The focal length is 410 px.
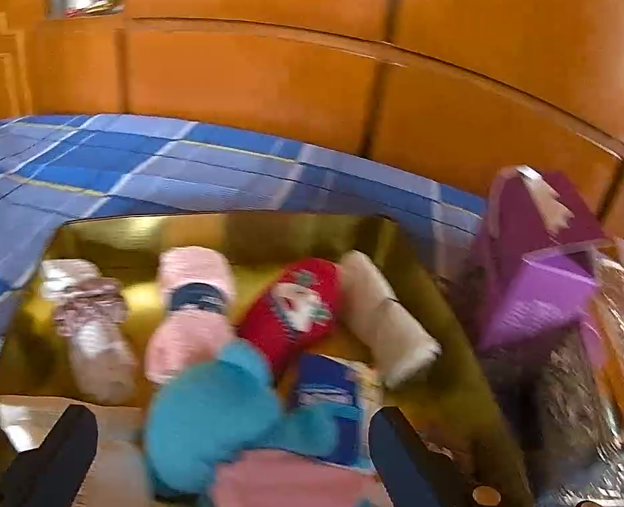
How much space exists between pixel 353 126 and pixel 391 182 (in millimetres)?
103

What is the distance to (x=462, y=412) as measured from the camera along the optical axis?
23.2 centimetres

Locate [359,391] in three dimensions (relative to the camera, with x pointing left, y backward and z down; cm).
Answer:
(-2.9, -22.8, 7.9)

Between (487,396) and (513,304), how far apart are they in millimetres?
56

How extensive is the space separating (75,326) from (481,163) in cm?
52.5

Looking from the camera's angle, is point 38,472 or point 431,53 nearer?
point 38,472

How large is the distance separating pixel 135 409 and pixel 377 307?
0.548 feet

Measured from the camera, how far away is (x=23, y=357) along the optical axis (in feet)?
0.65

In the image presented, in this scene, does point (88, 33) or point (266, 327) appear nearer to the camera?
point (266, 327)

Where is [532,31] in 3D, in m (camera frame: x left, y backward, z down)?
(-0.293, -0.410, -0.283)

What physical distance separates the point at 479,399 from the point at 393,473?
0.502 ft

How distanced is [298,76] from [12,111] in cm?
110.8

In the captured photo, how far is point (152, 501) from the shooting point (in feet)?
0.52

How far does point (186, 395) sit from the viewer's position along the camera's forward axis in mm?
168

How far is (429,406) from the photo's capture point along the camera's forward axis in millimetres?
255

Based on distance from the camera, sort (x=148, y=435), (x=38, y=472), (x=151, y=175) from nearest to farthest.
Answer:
(x=38, y=472), (x=148, y=435), (x=151, y=175)

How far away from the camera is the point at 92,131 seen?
525 mm

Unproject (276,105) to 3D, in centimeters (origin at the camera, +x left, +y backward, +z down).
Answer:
(4.3, -55.4, -21.0)

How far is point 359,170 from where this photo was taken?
0.51m

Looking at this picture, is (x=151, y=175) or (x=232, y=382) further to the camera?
(x=151, y=175)

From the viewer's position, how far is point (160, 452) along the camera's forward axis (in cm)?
16.2

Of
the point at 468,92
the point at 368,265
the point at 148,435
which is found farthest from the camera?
the point at 468,92

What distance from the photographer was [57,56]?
55.6cm
